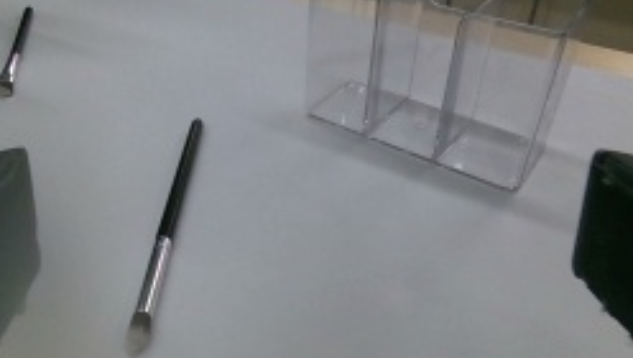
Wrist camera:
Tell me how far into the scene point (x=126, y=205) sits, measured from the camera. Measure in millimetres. Approx. 260 millimetres.
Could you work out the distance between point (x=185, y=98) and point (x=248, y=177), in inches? Approx. 3.7 inches.
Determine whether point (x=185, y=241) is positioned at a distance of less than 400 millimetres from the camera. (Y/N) Y.
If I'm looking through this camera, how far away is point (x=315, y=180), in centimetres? Approx. 28.6 centimetres.
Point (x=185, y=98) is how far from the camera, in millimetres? Approx. 345 millimetres.
